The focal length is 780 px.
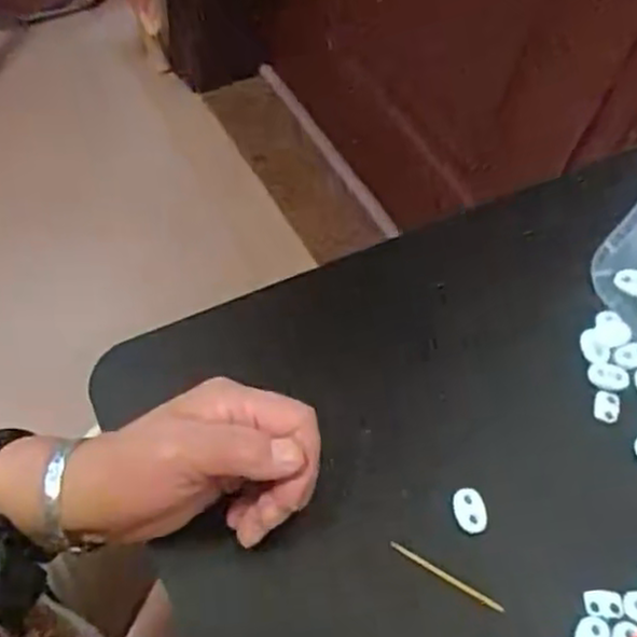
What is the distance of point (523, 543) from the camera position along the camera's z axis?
430 mm

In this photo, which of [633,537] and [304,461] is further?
[633,537]

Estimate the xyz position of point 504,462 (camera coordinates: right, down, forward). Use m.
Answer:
(0.105, 0.082, 0.450)

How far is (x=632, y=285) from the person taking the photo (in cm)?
48.9

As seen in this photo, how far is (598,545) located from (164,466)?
0.787 ft

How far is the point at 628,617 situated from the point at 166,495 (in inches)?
9.28

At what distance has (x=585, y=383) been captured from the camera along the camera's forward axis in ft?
1.526

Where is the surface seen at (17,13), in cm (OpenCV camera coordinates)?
(-68.0, -69.0, 170.1)

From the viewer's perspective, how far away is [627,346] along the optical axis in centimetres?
47.2

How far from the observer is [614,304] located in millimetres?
492

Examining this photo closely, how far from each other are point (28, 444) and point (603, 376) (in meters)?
0.321

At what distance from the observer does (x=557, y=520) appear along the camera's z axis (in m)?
0.432

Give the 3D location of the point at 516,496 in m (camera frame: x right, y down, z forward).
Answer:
(0.109, 0.098, 0.441)

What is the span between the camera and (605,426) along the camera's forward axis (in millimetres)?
453

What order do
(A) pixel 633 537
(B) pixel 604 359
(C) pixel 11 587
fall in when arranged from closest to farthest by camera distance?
(C) pixel 11 587
(A) pixel 633 537
(B) pixel 604 359

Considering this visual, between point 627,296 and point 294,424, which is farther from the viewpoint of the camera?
point 627,296

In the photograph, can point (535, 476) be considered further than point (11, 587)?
Yes

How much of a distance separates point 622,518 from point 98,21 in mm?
1592

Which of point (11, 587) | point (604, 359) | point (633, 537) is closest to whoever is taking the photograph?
point (11, 587)

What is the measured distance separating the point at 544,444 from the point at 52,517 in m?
0.269

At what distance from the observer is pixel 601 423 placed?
45.4cm

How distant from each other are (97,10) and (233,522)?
1578 millimetres

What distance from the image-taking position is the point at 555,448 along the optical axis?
0.449 metres
